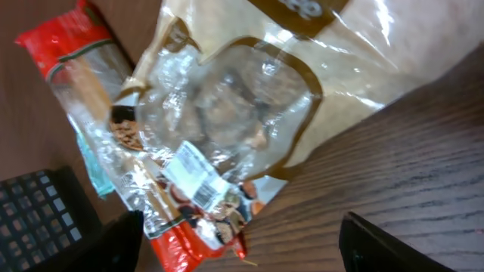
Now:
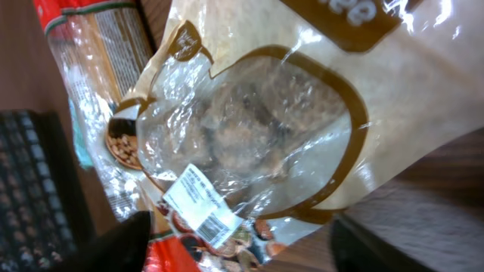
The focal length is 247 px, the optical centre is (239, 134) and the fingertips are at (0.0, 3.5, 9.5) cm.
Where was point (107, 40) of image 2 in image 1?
[97, 72]
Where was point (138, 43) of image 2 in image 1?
[121, 68]
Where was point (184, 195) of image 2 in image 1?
[180, 168]
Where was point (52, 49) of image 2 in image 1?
[55, 93]
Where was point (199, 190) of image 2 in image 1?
[193, 162]
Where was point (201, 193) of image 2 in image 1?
[195, 164]
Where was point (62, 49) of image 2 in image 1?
[63, 89]
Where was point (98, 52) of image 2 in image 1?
[92, 83]
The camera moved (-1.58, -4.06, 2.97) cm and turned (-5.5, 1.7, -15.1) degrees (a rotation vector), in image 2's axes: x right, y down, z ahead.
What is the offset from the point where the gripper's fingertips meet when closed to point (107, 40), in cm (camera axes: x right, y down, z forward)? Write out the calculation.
Same point in image 1: (97, 72)
Lens distortion: small
Without the rotation = (97, 72) rotated by (5.5, -1.7, 15.1) degrees = (107, 7)
Parallax in y = 7 − 40 = -33 px
Pixels from centre = 7 − 134 = -127 px
Depth = (focal length × move down − pixels from centre × move ahead) / parallax = (247 × (-4.06) − (-127) × 2.97) / (-33) = (-1002.82 − (-377.19)) / (-33) = -625.63 / (-33) = 19.0 cm
Right of the camera = (x − centre x) × depth / focal length = (107 − 239) × 19.0 / 247 = -10.2 cm
Down from the camera = (y − centre y) × depth / focal length = (40 − 134) × 19.0 / 247 = -7.2 cm
Offset = (right, down, depth) − fingertips = (-10.2, -7.2, 19.0) − (0.0, 3.5, 9.5) = (-10.2, -10.7, 9.5) cm
Between the fingers? no
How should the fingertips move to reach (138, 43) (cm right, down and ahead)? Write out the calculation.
Same point in image 1: (121, 68)
Lens distortion: small
Without the rotation = (121, 68) rotated by (5.5, -1.7, 15.1) degrees = (133, 10)
Parallax in y = 10 − 43 = -33 px
Pixels from centre = 10 − 134 = -124 px
Depth = (focal length × move down − pixels from centre × move ahead) / parallax = (247 × (-4.06) − (-124) × 2.97) / (-33) = (-1002.82 − (-368.28)) / (-33) = -634.54 / (-33) = 19.2 cm
Right of the camera ≈ -8.0 cm
Down from the camera ≈ -7.2 cm
Offset = (right, down, depth) − fingertips = (-8.0, -7.2, 19.2) − (0.0, 3.5, 9.5) = (-8.0, -10.7, 9.7) cm
Between the fingers? no
